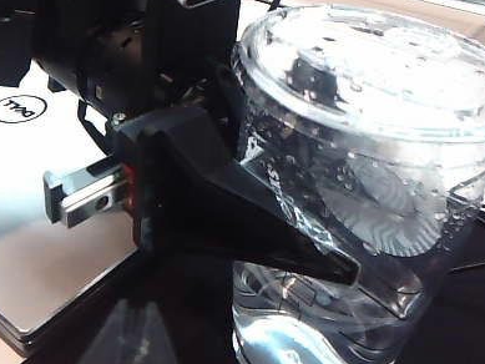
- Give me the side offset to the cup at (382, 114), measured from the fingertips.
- Right: 6.1 cm
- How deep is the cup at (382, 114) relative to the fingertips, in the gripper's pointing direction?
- 7.4 cm
